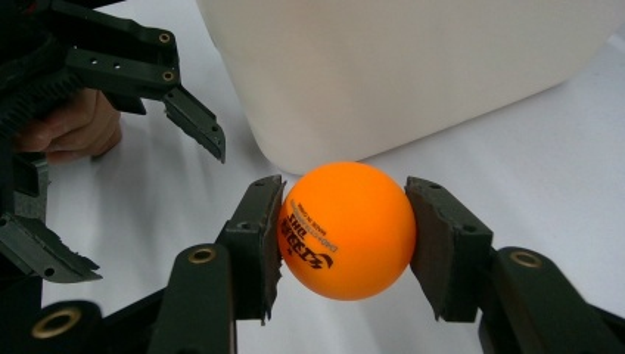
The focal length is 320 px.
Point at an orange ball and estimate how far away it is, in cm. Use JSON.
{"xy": [345, 219], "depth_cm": 7.0}
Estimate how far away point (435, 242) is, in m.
0.07
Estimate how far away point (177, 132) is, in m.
0.24
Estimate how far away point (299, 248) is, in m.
0.07
